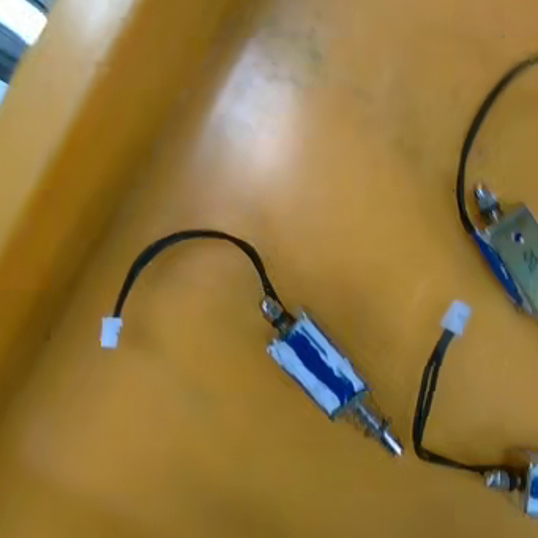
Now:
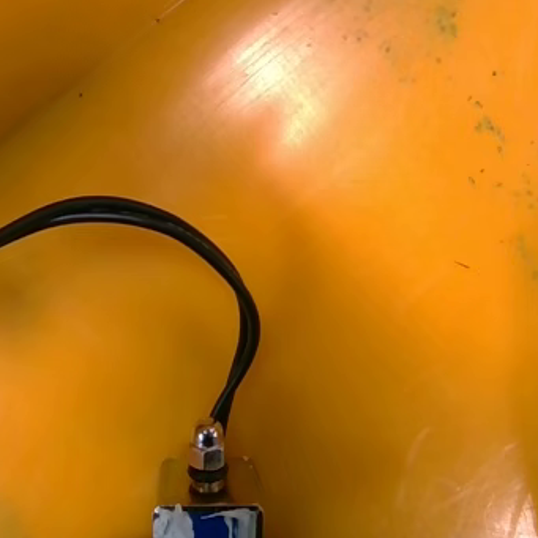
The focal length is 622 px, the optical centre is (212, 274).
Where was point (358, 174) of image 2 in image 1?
[304, 142]
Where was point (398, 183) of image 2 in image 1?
[325, 138]
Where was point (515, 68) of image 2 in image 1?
[356, 60]
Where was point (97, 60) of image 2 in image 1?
[157, 143]
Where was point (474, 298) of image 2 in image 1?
[388, 178]
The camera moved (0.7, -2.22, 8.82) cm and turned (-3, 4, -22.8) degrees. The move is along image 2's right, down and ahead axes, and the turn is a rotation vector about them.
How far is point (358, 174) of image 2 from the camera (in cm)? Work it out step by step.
Match in image 1: (304, 142)
Lens distortion: small
Corrected for the turn = (304, 142) rotated by (3, -4, 22.8) degrees = (312, 148)
Disparity in x = 312 − 358 = -46 px
Pixels from centre = 312 − 212 = 100 px
Depth = (focal length × move right − pixels from centre × move ahead) ÷ disparity = (622 × 0.7 − 100 × 8.82) ÷ (-46) = (435.4 − 882) ÷ (-46) = -446.6 ÷ (-46) = 9.7 cm
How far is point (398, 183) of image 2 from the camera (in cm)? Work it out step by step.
Match in image 1: (325, 138)
Lens distortion: small
Corrected for the turn = (325, 138) rotated by (3, -4, 22.8) degrees = (333, 152)
Disparity in x = 333 − 398 = -65 px
Pixels from centre = 333 − 212 = 121 px
Depth = (focal length × move right − pixels from centre × move ahead) ÷ disparity = (622 × 0.7 − 121 × 8.82) ÷ (-65) = (435.4 − 1067.22) ÷ (-65) = -631.82 ÷ (-65) = 9.7 cm
